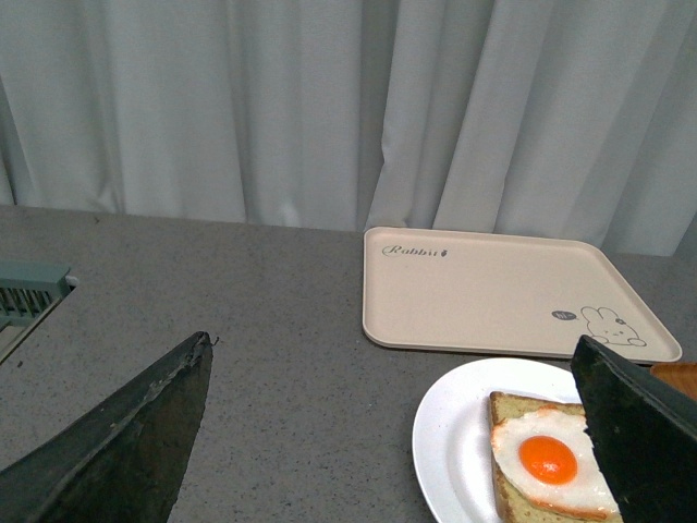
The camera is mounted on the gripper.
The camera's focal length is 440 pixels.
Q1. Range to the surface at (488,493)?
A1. About 34.8cm.

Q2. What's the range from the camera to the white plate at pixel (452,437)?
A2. About 37.9cm.

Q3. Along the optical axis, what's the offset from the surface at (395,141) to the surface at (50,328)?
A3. About -12.3cm.

